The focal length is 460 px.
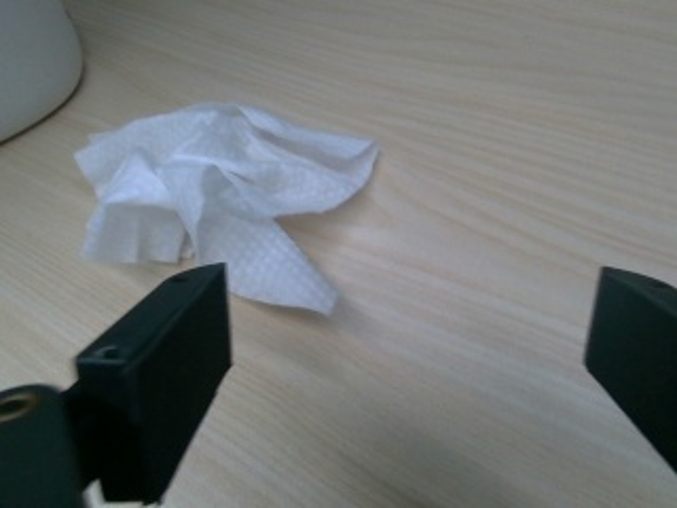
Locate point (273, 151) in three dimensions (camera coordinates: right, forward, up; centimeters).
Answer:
(-2.7, 19.9, 4.4)

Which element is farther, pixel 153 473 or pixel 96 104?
pixel 96 104

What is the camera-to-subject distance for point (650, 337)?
7.3cm

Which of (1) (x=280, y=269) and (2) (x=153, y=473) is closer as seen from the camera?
(2) (x=153, y=473)

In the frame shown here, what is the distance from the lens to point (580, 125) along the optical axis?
0.667ft

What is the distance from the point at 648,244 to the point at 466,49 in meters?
0.139

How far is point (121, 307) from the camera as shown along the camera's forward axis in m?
0.173

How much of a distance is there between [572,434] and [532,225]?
7.8cm

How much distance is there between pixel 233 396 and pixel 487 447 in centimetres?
8.0

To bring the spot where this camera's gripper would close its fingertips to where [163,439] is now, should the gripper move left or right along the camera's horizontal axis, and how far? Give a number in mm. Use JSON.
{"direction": "left", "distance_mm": 40}

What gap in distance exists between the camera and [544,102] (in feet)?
0.704

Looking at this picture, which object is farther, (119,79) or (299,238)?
(119,79)

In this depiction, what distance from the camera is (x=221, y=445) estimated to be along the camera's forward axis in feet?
0.465

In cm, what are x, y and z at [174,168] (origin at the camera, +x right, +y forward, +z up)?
(-5.4, 15.5, 2.8)

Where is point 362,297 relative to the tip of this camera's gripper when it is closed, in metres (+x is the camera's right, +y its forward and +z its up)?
(-0.006, 0.054, -0.007)

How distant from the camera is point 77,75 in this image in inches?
9.88

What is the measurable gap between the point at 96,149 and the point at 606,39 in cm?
26.1

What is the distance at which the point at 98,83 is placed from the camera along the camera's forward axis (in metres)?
0.255

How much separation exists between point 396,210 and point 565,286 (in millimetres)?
70

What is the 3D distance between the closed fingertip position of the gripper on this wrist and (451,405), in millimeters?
53

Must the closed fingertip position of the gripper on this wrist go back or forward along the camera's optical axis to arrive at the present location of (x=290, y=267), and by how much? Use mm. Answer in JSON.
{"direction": "forward", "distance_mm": 41}

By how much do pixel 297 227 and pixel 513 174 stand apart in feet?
0.307

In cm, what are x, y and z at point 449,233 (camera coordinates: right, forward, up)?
(4.4, 17.7, 0.8)

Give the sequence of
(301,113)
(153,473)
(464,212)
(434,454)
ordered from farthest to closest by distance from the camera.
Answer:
(301,113)
(464,212)
(434,454)
(153,473)

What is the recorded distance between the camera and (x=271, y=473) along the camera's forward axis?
13.6 cm

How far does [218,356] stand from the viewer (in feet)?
0.288

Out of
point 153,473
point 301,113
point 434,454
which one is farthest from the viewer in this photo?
point 301,113
